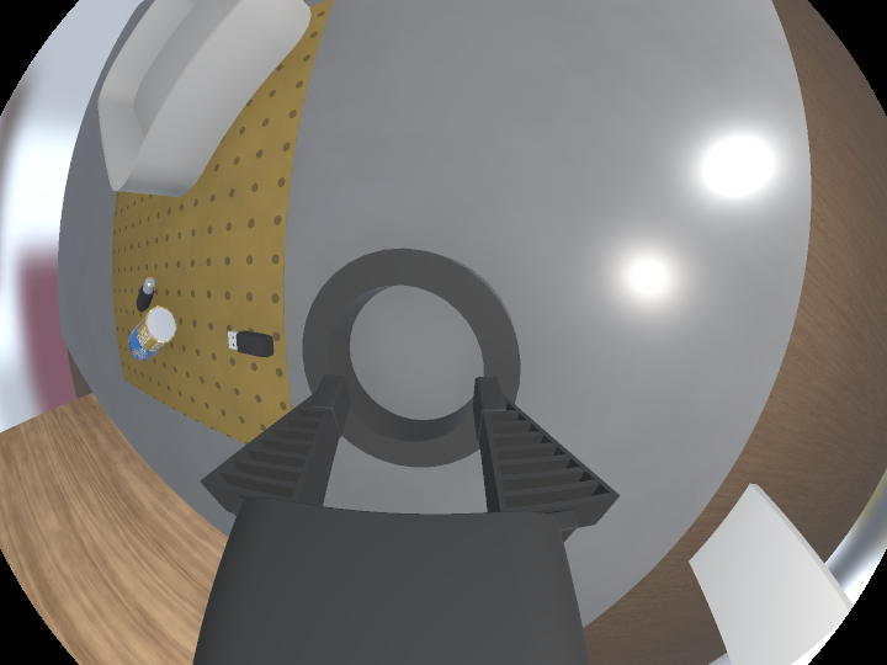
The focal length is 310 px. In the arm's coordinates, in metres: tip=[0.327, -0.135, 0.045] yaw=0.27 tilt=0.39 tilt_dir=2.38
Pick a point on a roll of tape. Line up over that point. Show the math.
Roll of tape: pixel (335, 356)
Going straight down, the gripper lands at: (434, 360)
Offset right in the picture ≈ -0.049 m
Offset up in the picture ≈ 0.003 m
Picture right, in the arm's axes = (cos(yaw), sin(yaw)) = (cos(0.27), sin(0.27)) = (0.964, 0.267)
Picture up, in the arm's axes = (-sin(yaw), cos(yaw)) = (-0.267, 0.964)
Move = offset right * picture right + offset up * picture up = -0.049 * (0.964, 0.267) + 0.003 * (-0.267, 0.964) = (-0.048, -0.010) m
New position = tip + move = (0.327, -0.135) + (-0.048, -0.010) = (0.279, -0.145) m
Distance to move = sqrt((-0.048)^2 + (-0.010)^2) = 0.049 m
Lined up to begin with (within 0.02 m)? 0.049 >= 0.02, so no
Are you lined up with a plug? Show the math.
Plug: pixel (145, 294)
Going straight down, the gripper lands at: (434, 360)
Offset right in the picture ≈ -0.275 m
Offset up in the picture ≈ 0.041 m
Picture right, in the arm's axes = (cos(yaw), sin(yaw)) = (cos(0.27), sin(0.27)) = (0.964, 0.267)
Picture up, in the arm's axes = (-sin(yaw), cos(yaw)) = (-0.267, 0.964)
Move = offset right * picture right + offset up * picture up = -0.275 * (0.964, 0.267) + 0.041 * (-0.267, 0.964) = (-0.276, -0.034) m
New position = tip + move = (0.327, -0.135) + (-0.276, -0.034) = (0.051, -0.169) m
Distance to move = sqrt((-0.276)^2 + (-0.034)^2) = 0.278 m
Lined up (within 0.02 m)? 0.278 >= 0.02, so no
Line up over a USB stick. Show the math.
USB stick: pixel (251, 342)
Going straight down, the gripper lands at: (434, 360)
Offset right in the picture ≈ -0.117 m
Offset up in the picture ≈ 0.005 m
Picture right, in the arm's axes = (cos(yaw), sin(yaw)) = (cos(0.27), sin(0.27)) = (0.964, 0.267)
Picture up, in the arm's axes = (-sin(yaw), cos(yaw)) = (-0.267, 0.964)
Move = offset right * picture right + offset up * picture up = -0.117 * (0.964, 0.267) + 0.005 * (-0.267, 0.964) = (-0.114, -0.026) m
New position = tip + move = (0.327, -0.135) + (-0.114, -0.026) = (0.213, -0.161) m
Distance to move = sqrt((-0.114)^2 + (-0.026)^2) = 0.117 m
Lined up to begin with (within 0.02 m)? 0.117 >= 0.02, so no
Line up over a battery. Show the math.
Battery: pixel (152, 333)
Going straight down, the gripper lands at: (434, 360)
Offset right in the picture ≈ -0.232 m
Offset up in the picture ≈ 0.010 m
Picture right, in the arm's axes = (cos(yaw), sin(yaw)) = (cos(0.27), sin(0.27)) = (0.964, 0.267)
Picture up, in the arm's axes = (-sin(yaw), cos(yaw)) = (-0.267, 0.964)
Move = offset right * picture right + offset up * picture up = -0.232 * (0.964, 0.267) + 0.010 * (-0.267, 0.964) = (-0.226, -0.052) m
New position = tip + move = (0.327, -0.135) + (-0.226, -0.052) = (0.101, -0.187) m
Distance to move = sqrt((-0.226)^2 + (-0.052)^2) = 0.232 m
Lined up to begin with (within 0.02 m)? 0.232 >= 0.02, so no
